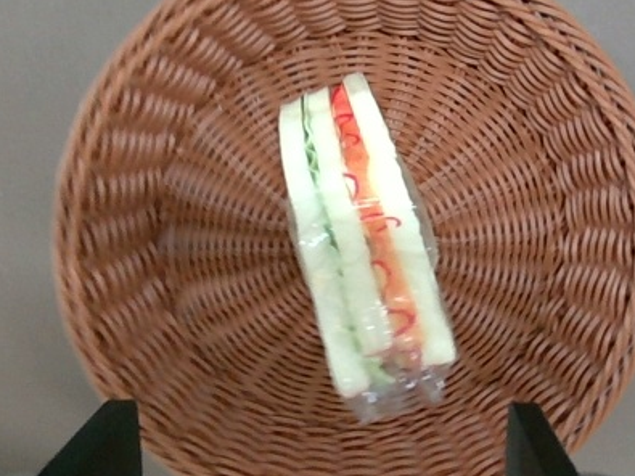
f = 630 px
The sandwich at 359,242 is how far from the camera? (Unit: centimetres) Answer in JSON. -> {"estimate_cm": 24.5}
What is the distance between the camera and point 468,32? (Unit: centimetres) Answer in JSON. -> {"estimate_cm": 29.2}
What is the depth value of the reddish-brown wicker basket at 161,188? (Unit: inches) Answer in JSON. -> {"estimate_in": 13.4}
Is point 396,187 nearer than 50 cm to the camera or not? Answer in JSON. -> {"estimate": true}
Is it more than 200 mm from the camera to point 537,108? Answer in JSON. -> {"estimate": true}
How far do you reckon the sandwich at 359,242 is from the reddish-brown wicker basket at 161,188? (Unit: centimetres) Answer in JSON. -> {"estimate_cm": 13.9}
